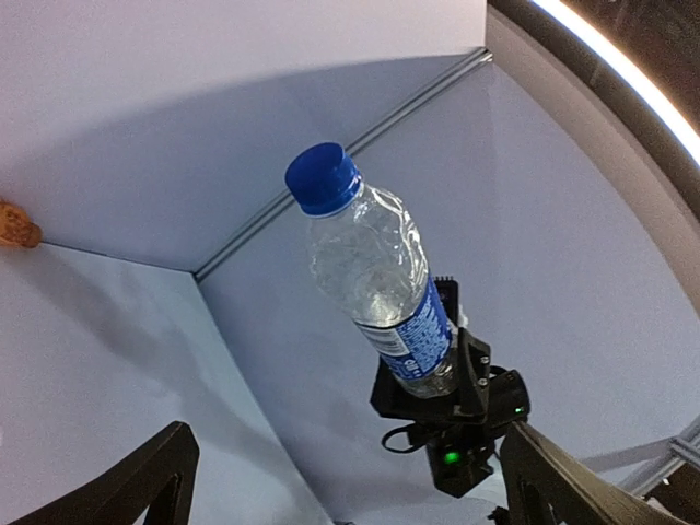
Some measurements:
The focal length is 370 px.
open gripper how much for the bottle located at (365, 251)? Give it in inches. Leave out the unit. 2.2
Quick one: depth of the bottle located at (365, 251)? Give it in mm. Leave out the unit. 170
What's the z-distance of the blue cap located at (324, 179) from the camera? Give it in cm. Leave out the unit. 14.6
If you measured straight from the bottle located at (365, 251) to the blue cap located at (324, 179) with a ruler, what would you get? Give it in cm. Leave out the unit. 4.1
